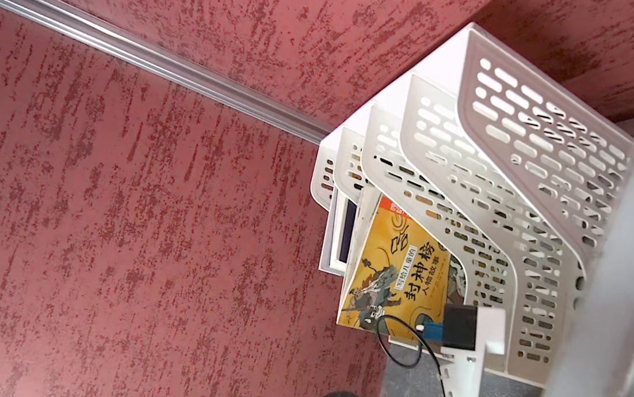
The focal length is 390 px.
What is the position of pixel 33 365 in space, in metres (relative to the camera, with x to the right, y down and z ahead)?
(-0.417, 0.235, 0.607)

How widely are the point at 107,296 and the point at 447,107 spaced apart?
22.73 inches

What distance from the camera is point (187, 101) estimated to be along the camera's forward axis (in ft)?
2.358

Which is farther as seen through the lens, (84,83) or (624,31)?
(84,83)

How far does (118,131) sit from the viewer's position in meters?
0.678

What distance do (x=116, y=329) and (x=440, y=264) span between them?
20.55 inches

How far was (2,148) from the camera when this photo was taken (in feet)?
2.051

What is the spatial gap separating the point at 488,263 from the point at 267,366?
45.3cm

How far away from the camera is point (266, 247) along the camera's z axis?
741 mm

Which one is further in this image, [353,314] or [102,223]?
[102,223]

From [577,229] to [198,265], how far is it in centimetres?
58.3

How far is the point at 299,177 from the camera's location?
2.550 ft

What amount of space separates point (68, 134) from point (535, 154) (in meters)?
0.655

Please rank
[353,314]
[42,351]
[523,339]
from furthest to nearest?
1. [42,351]
2. [353,314]
3. [523,339]

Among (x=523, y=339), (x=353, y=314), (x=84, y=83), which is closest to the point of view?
(x=523, y=339)

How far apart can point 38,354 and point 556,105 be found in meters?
0.748

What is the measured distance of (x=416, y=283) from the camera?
489mm

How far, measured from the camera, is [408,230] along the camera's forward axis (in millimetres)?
473

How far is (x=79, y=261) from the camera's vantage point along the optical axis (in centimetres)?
64.1

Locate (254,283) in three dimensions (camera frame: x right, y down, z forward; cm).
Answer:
(-11.3, 15.1, 72.8)

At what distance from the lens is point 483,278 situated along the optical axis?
19.10 inches

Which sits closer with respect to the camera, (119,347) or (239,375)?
(119,347)

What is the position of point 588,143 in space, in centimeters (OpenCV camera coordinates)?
(26.1, -4.9, 35.0)
